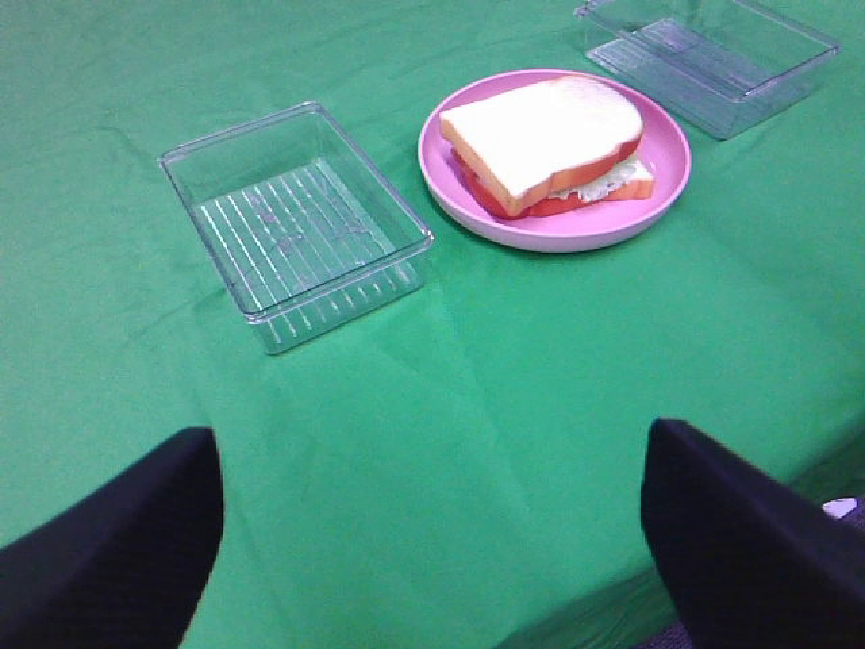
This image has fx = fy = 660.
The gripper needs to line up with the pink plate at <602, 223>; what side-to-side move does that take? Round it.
right 14 cm
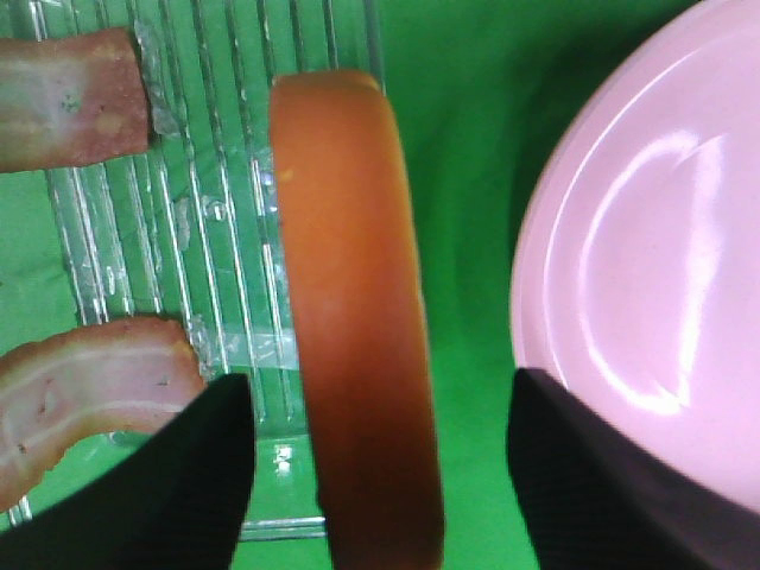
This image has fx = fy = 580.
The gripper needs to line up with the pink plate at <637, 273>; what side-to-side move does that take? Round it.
right 9 cm
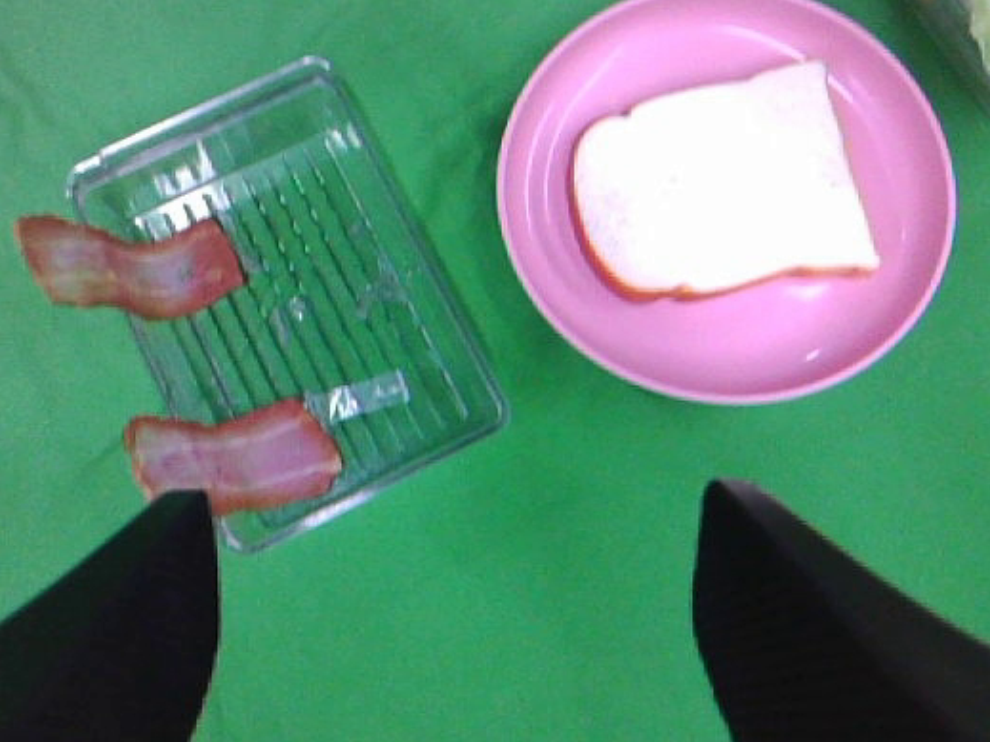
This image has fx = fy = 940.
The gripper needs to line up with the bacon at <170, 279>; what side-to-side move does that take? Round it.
left 13 cm
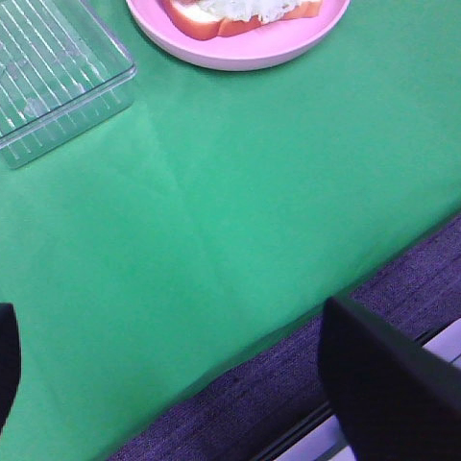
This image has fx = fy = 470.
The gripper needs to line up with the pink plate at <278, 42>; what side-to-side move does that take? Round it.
right 10 cm
